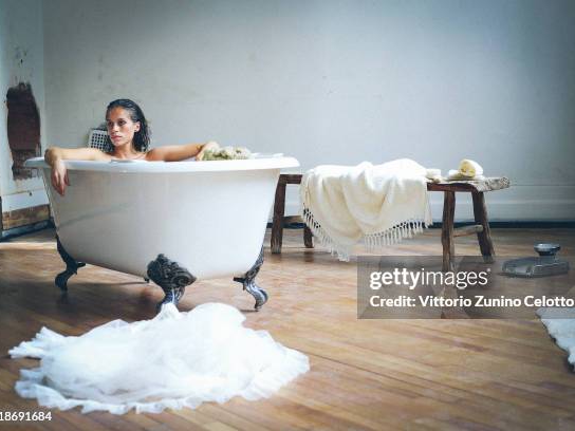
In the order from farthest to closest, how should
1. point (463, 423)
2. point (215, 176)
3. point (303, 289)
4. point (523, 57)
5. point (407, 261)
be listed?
point (523, 57) > point (407, 261) > point (303, 289) > point (215, 176) > point (463, 423)

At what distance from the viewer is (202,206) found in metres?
2.63

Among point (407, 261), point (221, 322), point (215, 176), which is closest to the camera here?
point (221, 322)

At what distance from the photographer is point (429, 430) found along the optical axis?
5.42ft

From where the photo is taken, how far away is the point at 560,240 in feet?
14.9

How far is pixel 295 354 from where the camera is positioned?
2211 mm

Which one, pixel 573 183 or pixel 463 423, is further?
pixel 573 183

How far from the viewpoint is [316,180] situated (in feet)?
12.5

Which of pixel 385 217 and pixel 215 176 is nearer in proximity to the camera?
pixel 215 176

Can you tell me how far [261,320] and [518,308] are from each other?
0.96 meters

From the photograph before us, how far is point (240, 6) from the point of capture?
5130mm

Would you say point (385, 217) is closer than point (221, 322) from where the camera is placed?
No

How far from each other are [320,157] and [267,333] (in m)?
2.96

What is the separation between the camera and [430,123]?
514 centimetres

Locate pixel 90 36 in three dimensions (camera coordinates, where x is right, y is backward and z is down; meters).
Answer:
(-1.34, -5.21, -1.22)

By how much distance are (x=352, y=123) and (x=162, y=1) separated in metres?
1.51

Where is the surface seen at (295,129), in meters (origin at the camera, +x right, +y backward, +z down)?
(0.05, -5.18, -0.58)

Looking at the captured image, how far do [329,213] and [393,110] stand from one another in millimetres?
1601

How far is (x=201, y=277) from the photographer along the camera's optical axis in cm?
271

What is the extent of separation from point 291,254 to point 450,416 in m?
2.52

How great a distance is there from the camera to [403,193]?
11.5ft

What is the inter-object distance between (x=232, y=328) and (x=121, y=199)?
2.58 ft

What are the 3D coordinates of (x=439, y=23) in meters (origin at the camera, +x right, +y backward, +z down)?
(1.01, -5.06, -1.27)
